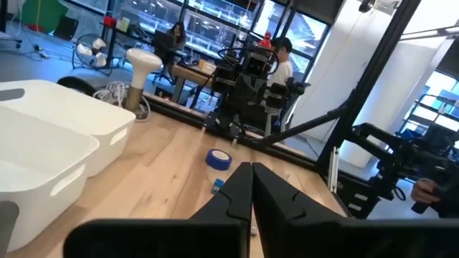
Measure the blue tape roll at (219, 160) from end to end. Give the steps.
True size: about 5.9 cm
Edges: (207, 154), (230, 165)
Apparent size = sqrt((230 - 207)^2 + (165 - 154)^2) = 25 px
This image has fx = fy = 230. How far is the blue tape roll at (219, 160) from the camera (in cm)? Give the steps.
Distance from the camera = focal length * true size / apparent size = 230 * 5.9 / 25 = 54.3 cm
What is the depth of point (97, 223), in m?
0.035
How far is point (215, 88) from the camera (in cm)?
58.6
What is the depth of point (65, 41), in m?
3.984
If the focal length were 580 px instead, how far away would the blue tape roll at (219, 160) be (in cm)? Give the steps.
Distance from the camera = focal length * true size / apparent size = 580 * 5.9 / 25 = 136.9 cm
